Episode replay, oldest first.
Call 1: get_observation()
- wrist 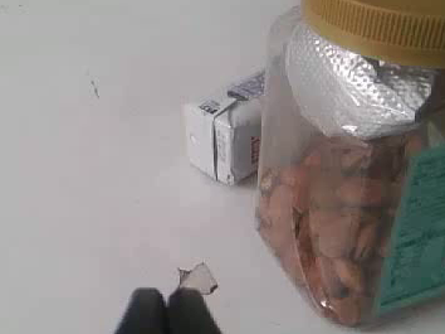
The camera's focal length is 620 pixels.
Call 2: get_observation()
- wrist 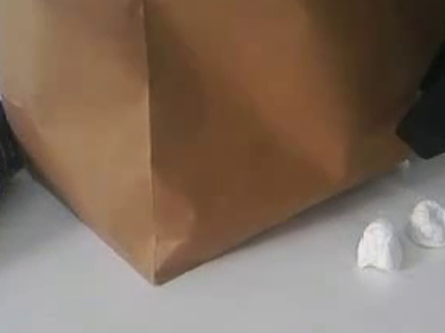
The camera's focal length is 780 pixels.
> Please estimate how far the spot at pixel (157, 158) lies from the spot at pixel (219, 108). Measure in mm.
33 mm
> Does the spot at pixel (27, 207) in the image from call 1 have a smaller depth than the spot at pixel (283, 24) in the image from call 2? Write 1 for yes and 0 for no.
0
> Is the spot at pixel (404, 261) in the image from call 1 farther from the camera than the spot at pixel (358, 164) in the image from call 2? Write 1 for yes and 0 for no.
0
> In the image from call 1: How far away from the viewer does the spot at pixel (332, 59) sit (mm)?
234 mm
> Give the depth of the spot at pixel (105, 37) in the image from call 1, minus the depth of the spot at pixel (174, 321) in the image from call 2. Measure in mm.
198 mm
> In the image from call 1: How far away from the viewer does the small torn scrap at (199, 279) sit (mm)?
321 mm
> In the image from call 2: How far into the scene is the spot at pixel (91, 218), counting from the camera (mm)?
392 mm
